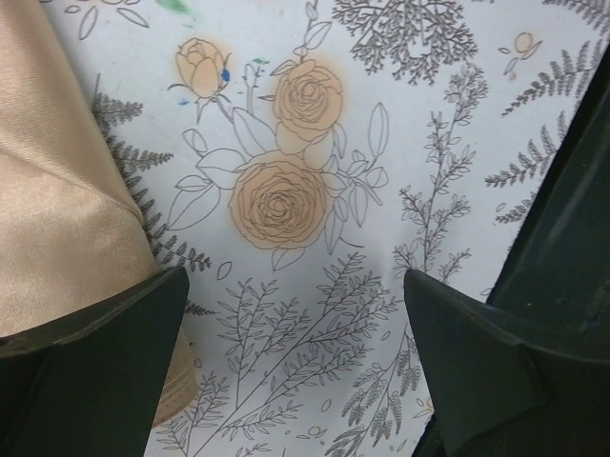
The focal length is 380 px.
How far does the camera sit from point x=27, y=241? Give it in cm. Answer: 11.5 cm
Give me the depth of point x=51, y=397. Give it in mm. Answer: 69 mm
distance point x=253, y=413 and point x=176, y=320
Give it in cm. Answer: 7.3 cm
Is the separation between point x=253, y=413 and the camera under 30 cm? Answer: Yes
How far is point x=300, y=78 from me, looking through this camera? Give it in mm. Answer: 137 mm
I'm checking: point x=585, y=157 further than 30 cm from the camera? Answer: No
